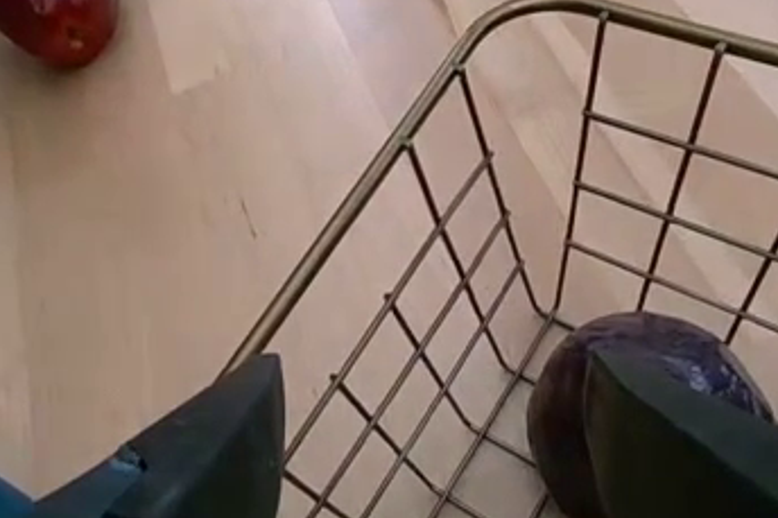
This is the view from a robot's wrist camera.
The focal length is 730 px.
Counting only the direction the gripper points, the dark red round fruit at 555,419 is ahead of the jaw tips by 9.0 centimeters.
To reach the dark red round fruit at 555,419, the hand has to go right.
